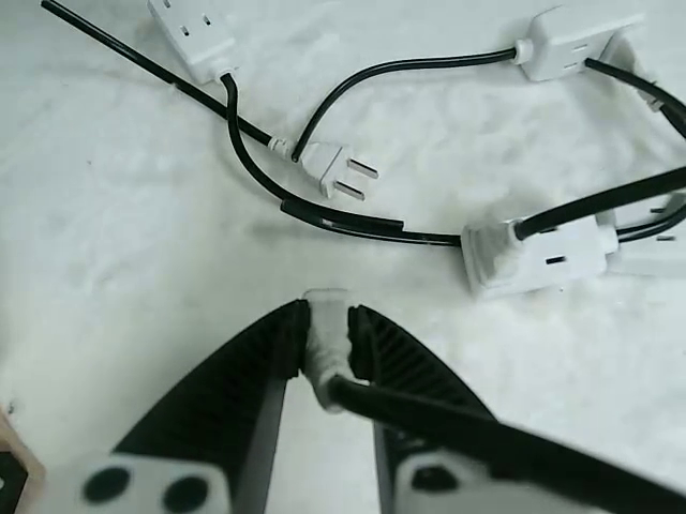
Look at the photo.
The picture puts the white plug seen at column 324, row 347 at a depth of 4.7 inches.
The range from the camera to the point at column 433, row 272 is 8.2 inches.
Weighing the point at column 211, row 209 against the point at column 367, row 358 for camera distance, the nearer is the point at column 367, row 358.
